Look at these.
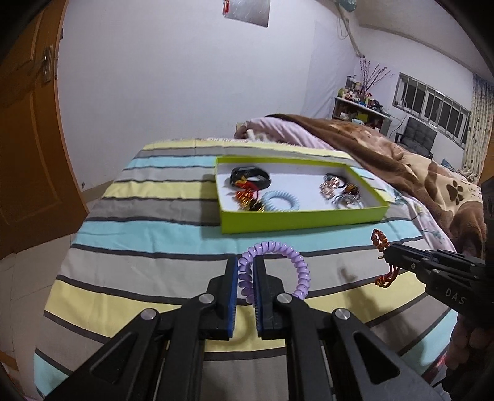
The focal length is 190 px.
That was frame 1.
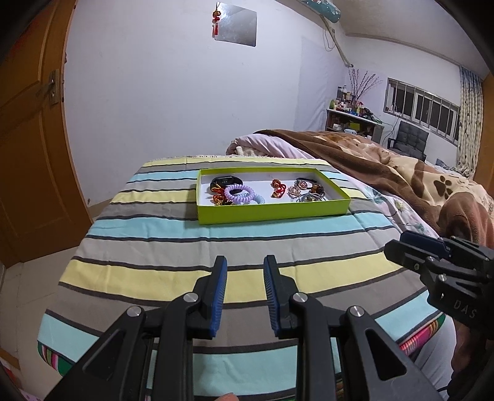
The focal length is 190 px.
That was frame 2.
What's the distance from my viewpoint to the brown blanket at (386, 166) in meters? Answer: 0.675 m
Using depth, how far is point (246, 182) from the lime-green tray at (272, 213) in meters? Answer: 0.138 m
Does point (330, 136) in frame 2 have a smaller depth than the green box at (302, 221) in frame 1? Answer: no
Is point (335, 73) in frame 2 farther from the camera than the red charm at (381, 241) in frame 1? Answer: yes
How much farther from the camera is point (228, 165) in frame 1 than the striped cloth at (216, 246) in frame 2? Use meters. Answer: 0.070 m
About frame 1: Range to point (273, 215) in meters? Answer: 0.213 m
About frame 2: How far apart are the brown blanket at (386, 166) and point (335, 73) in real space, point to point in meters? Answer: 2.108 m
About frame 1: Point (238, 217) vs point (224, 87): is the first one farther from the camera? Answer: no
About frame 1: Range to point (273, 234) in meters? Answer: 0.229 m
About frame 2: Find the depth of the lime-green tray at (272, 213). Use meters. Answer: 0.297 m
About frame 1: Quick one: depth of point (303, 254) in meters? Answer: 0.210 m
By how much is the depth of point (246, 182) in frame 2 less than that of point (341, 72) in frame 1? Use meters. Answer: 1.282 m
